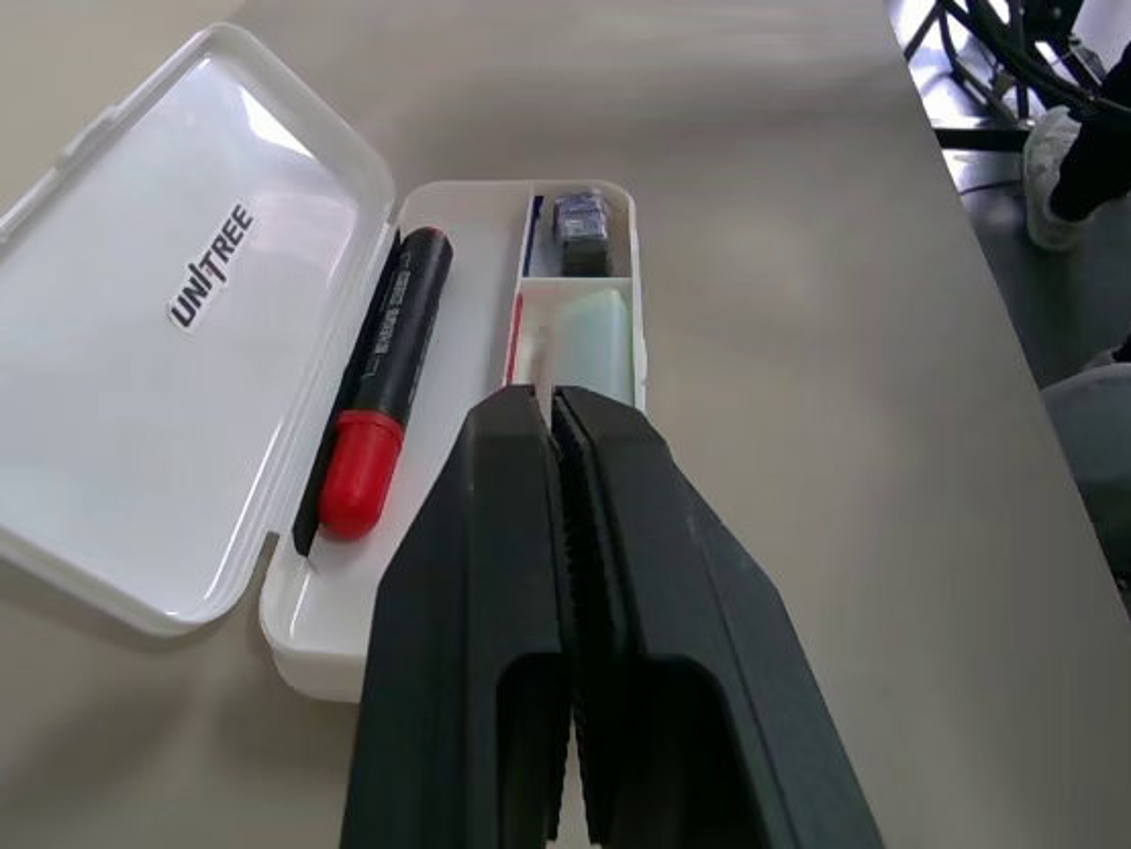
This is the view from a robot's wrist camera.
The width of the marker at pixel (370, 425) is 1.6 centimetres.
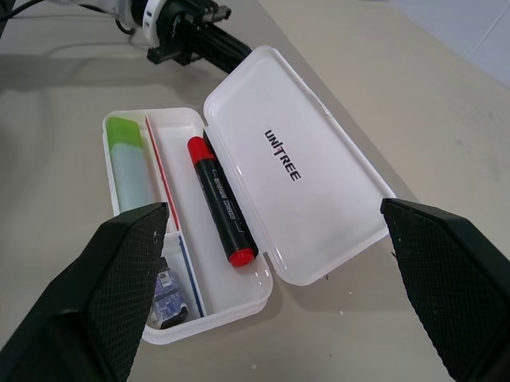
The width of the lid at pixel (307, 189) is 9.3 centimetres.
